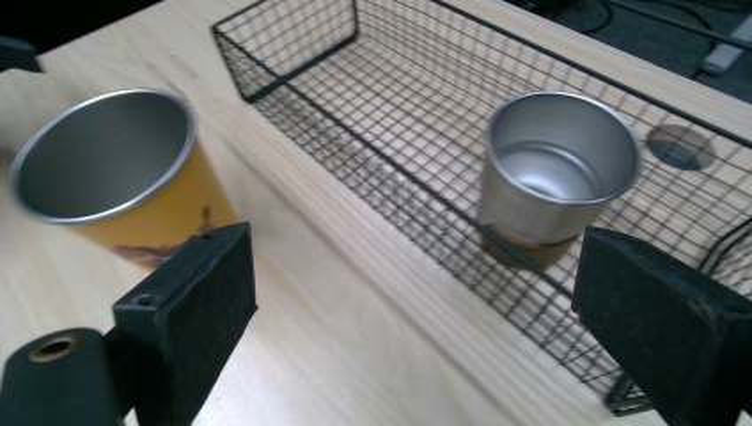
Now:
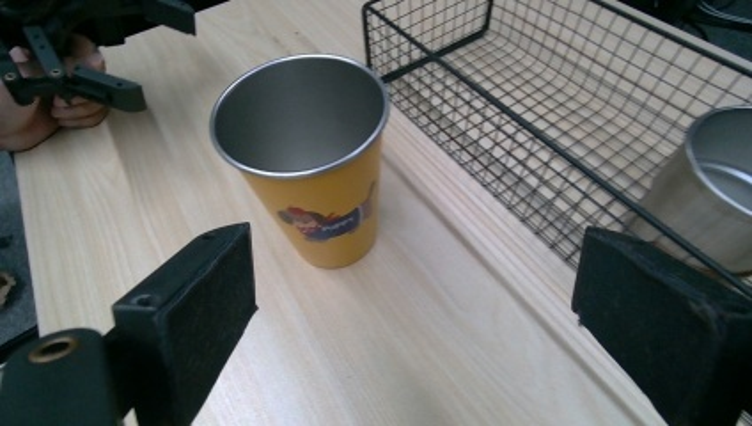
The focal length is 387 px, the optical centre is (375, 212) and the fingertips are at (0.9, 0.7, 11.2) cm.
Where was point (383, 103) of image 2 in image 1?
[189, 130]
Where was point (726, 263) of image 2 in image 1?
[544, 237]
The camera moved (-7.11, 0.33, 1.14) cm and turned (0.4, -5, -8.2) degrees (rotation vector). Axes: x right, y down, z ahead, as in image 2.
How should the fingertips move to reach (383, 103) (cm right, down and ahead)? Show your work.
In image 1: (189, 130)
Lens distortion: small
Corrected for the turn = (189, 130) rotated by (-0.4, 5, 8.2) degrees = (242, 113)
Disparity in x = 242 - 383 = -141 px
Pixels from centre = 242 - 375 = -133 px
Depth = (focal length * move right - pixels from centre * move ahead) / disparity = (387 * (-7.11) - (-133) * 1.14) / (-141) = (-2751.57 - (-151.62)) / (-141) = -2599.95 / (-141) = 18.4 cm
Right of the camera = (x - centre x) * depth / focal length = (383 - 375) * 18.4 / 387 = 0.4 cm
Down from the camera = (y - centre y) * depth / focal length = (103 - 212) * 18.4 / 387 = -5.2 cm
From the fingertips = (right, down, depth) - fingertips = (0.4, -5.2, 18.4) - (0.9, 0.7, 11.2) = (-0.5, -5.9, 7.2) cm
Is that point where the fingertips would close? no
